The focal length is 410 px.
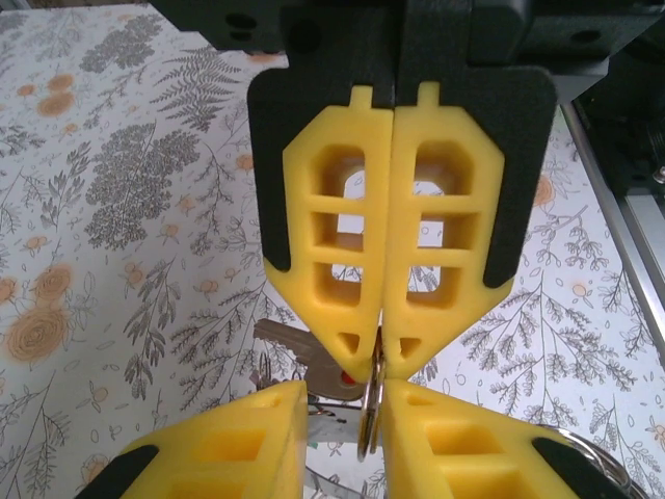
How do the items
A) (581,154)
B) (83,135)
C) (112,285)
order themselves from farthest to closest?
1. (83,135)
2. (581,154)
3. (112,285)

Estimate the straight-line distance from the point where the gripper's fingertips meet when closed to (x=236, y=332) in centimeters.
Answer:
20.7

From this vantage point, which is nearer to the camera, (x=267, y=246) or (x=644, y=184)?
(x=267, y=246)

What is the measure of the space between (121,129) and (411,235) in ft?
1.413

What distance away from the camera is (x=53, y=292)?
0.315 metres

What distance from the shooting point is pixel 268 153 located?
0.075m

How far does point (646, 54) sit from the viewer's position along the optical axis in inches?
12.29

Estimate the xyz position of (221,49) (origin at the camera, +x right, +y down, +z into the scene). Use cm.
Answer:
(-2.9, -5.1, 10.2)

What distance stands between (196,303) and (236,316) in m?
0.034

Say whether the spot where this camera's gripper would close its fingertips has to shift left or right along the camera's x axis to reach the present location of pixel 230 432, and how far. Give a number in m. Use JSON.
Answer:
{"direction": "left", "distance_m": 0.021}

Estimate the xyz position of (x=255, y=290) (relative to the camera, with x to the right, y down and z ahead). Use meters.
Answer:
(-0.061, 0.030, 0.303)

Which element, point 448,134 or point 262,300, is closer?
point 448,134

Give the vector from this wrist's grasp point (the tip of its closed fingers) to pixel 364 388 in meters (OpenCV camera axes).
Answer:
(0.005, -0.002, 0.002)

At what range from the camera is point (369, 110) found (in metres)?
0.068

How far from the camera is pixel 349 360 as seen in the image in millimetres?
91

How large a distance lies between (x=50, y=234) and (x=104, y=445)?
19.5 cm

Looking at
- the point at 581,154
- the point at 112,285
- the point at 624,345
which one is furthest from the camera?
the point at 581,154

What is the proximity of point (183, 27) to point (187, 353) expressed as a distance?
0.239 m

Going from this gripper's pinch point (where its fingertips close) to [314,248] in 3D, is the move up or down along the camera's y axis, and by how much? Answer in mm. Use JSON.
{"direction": "up", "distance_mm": 35}

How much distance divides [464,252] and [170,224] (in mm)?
314

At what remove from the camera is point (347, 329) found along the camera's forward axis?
8.8 centimetres

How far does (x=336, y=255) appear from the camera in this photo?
0.081m

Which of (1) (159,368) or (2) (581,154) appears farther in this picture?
(2) (581,154)

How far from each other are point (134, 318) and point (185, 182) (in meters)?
0.133

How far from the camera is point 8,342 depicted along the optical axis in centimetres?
29.4

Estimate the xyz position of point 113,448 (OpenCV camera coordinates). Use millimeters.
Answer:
(-139, 124, 250)

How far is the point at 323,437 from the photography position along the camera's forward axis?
0.109m
